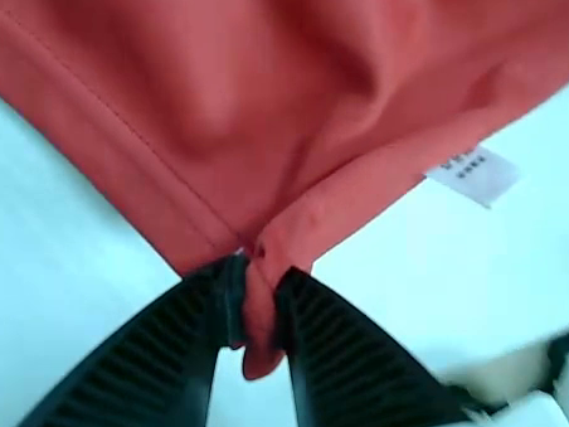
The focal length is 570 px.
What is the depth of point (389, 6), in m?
0.146
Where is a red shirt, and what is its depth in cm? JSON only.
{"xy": [298, 57], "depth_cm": 14.9}
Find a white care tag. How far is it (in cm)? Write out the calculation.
Pixel: (473, 173)
Edge pixels: (462, 194), (486, 149)
Apparent size = sqrt((486 - 462)**2 + (194 - 149)**2) = 51 px
Real size ~ 1.6 cm
Distance = focal length * real size / apparent size = 570 * 1.6 / 51 = 17.9 cm
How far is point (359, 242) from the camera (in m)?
0.184
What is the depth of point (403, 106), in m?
0.156
